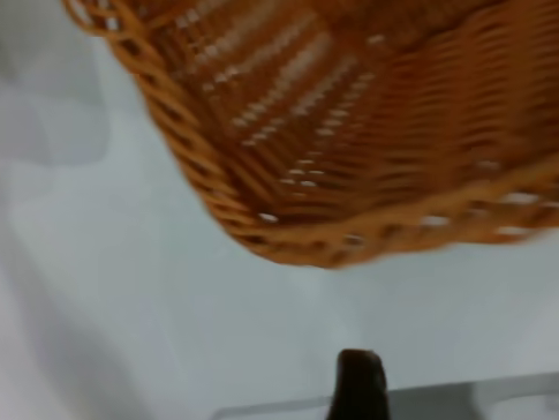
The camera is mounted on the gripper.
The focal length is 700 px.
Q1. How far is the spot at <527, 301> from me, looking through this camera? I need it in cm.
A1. 29.6 centimetres

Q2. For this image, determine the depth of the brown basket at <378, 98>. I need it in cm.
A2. 25.3 centimetres

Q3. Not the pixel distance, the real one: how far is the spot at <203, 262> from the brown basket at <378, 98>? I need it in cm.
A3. 18.3 centimetres

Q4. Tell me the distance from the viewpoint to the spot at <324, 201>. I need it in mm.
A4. 221 millimetres

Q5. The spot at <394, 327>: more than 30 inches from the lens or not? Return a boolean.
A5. false

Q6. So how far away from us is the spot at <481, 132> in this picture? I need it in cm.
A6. 19.2 centimetres

